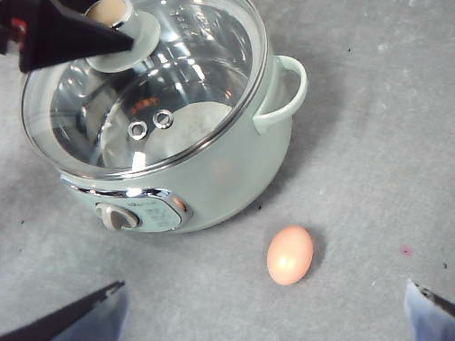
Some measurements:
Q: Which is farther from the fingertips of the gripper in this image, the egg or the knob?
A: knob
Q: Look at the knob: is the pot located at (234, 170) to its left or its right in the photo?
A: right
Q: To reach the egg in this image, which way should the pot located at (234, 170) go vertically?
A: down
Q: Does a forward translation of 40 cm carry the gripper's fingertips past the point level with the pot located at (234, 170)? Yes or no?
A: Yes
